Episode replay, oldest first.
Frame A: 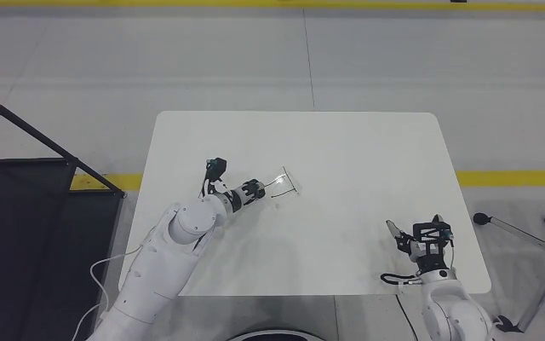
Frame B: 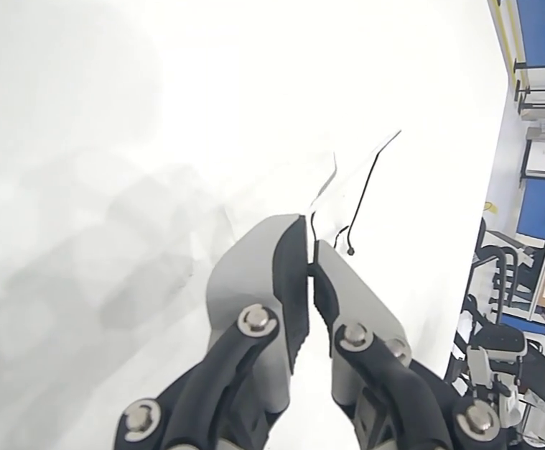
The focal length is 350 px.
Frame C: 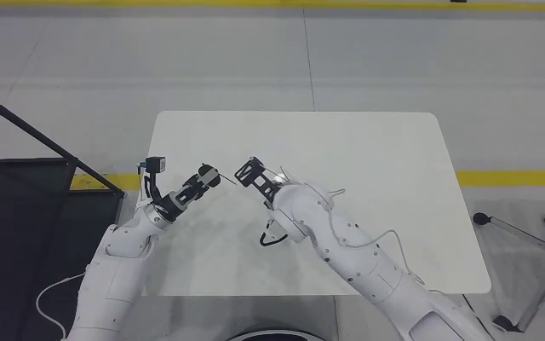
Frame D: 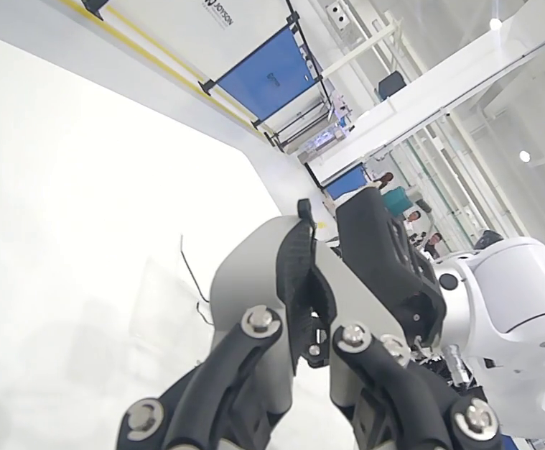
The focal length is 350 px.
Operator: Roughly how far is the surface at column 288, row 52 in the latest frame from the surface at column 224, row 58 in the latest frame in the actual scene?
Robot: Best guess: 0.766 metres.
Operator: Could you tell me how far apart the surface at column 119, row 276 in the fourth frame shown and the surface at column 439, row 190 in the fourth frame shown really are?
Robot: I get 6.087 metres.
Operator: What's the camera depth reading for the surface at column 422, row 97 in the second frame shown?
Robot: Roughly 0.303 metres from the viewpoint.
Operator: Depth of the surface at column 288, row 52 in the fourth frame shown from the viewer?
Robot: 3.647 metres from the camera.
